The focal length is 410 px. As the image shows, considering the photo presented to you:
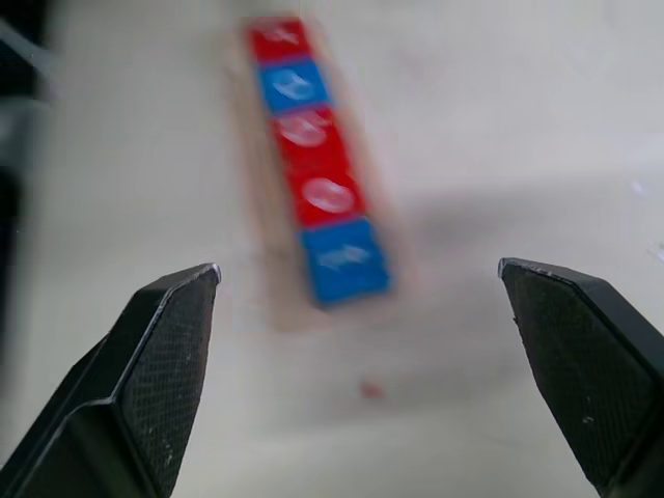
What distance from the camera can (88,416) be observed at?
5.5cm

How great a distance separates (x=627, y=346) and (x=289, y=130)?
14.8 centimetres

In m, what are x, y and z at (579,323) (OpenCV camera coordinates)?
(0.045, 0.013, 0.073)

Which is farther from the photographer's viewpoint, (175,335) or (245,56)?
(245,56)

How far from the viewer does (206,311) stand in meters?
0.09

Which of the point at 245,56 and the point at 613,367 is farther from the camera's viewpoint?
the point at 245,56

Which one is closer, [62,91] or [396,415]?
[396,415]

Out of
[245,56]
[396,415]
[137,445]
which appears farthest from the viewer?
[245,56]

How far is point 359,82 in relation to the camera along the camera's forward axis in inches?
8.48

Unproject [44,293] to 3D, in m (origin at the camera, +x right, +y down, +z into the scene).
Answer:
(-0.117, 0.018, 0.166)

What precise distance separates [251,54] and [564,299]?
18.5 centimetres

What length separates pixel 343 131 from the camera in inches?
7.31

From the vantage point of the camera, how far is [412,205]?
0.19 meters

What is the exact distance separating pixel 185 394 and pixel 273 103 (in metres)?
0.14

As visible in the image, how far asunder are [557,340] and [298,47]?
0.17 m

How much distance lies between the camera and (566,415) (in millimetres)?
77

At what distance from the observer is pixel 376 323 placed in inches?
6.46

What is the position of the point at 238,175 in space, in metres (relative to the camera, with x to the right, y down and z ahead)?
(-0.041, -0.033, 0.187)

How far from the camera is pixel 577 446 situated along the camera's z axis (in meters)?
0.07

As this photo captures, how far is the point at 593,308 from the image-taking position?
0.07 meters

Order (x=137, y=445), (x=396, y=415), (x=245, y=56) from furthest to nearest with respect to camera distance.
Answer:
(x=245, y=56) → (x=396, y=415) → (x=137, y=445)

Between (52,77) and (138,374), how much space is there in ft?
0.71

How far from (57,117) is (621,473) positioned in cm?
25.1
